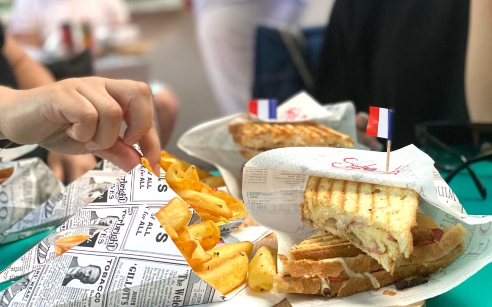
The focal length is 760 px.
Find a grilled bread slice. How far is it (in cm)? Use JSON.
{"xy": [363, 279], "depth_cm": 48.7}
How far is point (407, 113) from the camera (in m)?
1.04
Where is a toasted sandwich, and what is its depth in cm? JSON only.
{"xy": [363, 266], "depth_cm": 48.9}
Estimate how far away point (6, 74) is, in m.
0.93
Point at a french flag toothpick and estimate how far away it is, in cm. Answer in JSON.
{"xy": [381, 127], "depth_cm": 51.8}
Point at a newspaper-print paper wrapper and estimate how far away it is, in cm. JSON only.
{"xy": [226, 149], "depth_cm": 78.4}
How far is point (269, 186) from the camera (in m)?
0.55
